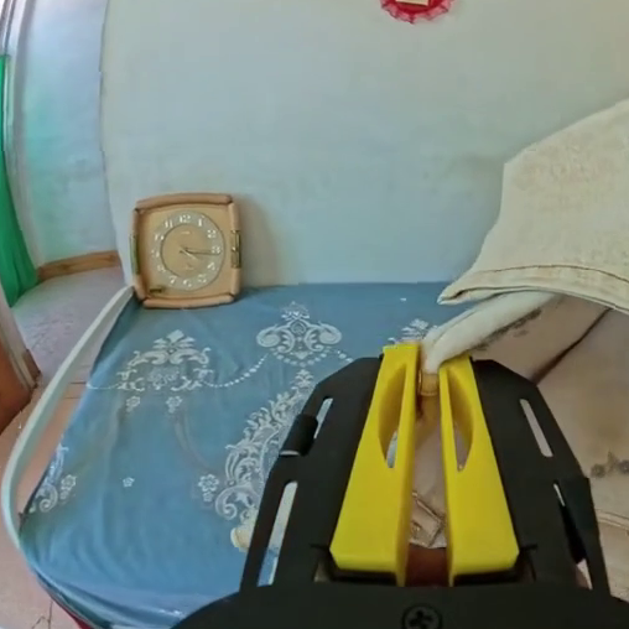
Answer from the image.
| Euclidean the spot at (201, 445)–the spot at (271, 290) (mm) | 685 |
| less depth (the spot at (129, 180) vs the spot at (125, 504)) | spot at (125, 504) |
| the spot at (271, 290) depth estimate (mm) | 1287 |
| depth of the spot at (160, 450) (mm) | 694 |
| closest between the spot at (201, 445) and the spot at (202, 295) | spot at (201, 445) |
| the spot at (187, 300) distance from viewpoint (mm) | 1210 |
